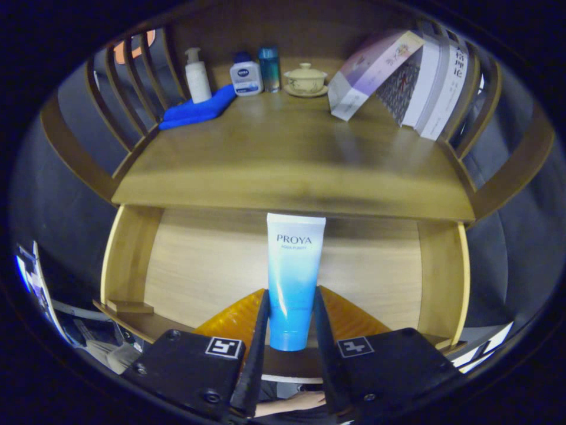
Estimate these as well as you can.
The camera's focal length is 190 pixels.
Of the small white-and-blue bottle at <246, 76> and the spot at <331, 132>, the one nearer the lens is the spot at <331, 132>.
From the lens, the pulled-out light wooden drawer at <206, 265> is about 27.5cm away.
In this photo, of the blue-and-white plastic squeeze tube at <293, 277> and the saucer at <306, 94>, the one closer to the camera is the blue-and-white plastic squeeze tube.
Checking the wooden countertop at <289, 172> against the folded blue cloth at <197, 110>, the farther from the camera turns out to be the folded blue cloth.
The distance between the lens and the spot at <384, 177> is 19.6cm.
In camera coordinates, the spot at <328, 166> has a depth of 21.2cm.
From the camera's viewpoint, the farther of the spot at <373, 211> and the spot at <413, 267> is the spot at <413, 267>.
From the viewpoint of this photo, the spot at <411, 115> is 21.0cm away.
